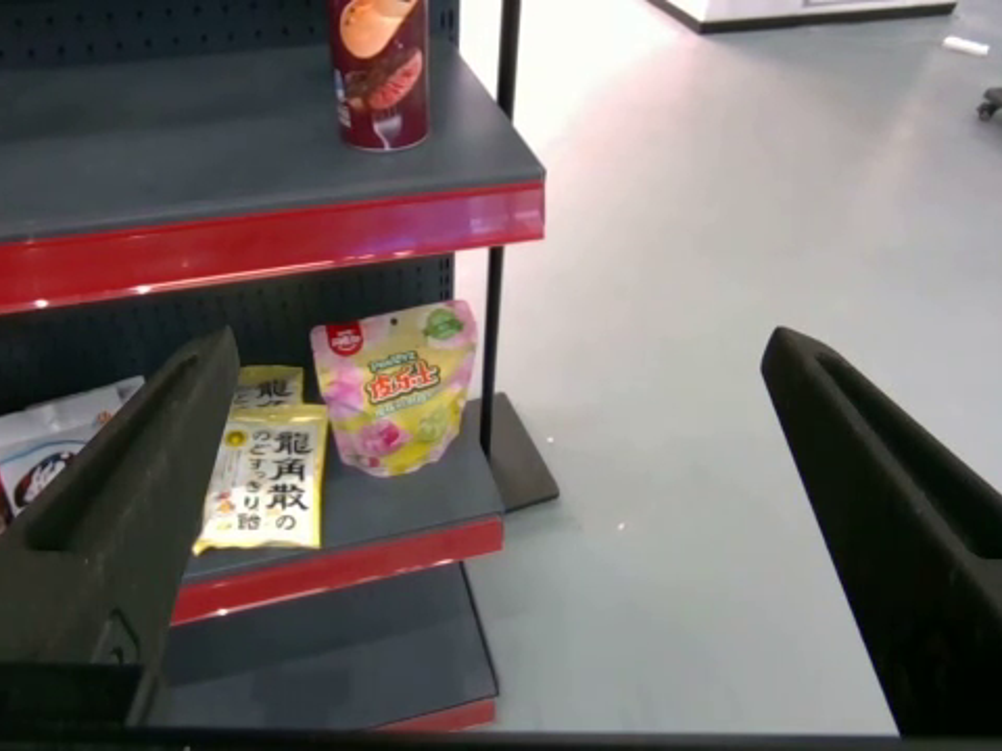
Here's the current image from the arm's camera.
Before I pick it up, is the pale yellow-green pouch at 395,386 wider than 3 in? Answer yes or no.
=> yes
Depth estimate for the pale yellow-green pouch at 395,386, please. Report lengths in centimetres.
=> 75.3
